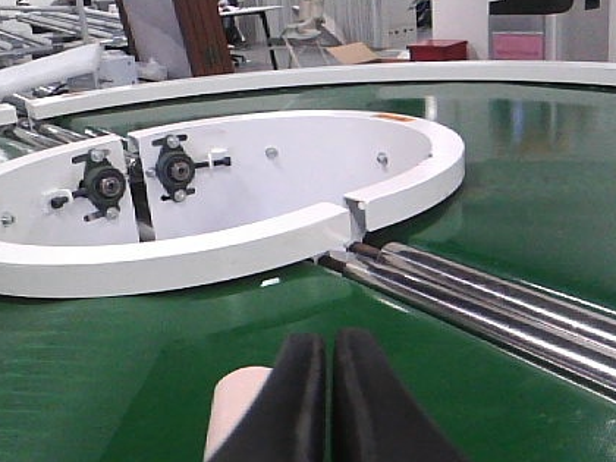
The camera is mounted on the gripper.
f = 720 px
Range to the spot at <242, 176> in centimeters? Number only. 116.4
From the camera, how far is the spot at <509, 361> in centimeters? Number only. 47.8
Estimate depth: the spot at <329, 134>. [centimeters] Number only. 111.6
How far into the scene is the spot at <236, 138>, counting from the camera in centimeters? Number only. 115.6
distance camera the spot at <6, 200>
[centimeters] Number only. 93.8
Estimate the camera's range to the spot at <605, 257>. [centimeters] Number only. 61.8
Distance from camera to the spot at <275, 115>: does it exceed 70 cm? Yes.
